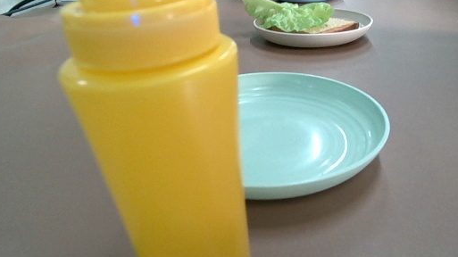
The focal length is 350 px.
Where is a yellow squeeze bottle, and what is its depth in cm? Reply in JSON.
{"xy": [148, 78], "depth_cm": 7.4}
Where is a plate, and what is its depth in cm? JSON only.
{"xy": [312, 130], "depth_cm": 30.7}
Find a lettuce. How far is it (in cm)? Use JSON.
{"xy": [289, 17], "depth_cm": 55.2}
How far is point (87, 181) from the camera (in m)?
0.270
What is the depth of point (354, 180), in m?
0.252
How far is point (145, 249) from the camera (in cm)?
10.6
